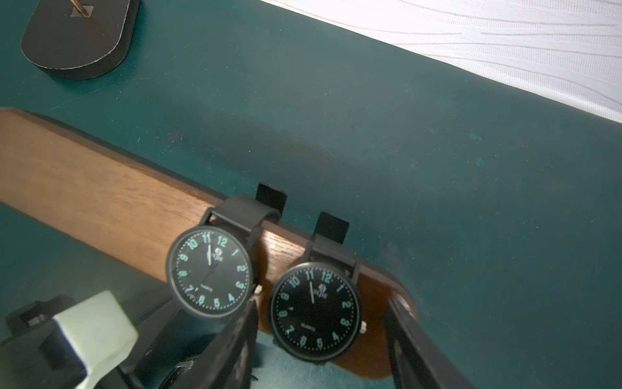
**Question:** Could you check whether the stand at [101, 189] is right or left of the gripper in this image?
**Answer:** left

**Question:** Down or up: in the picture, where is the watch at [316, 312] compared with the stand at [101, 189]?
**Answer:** down

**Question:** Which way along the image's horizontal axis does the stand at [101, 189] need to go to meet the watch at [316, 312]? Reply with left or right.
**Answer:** right

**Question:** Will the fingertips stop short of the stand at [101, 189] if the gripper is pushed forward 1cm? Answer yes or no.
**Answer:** yes

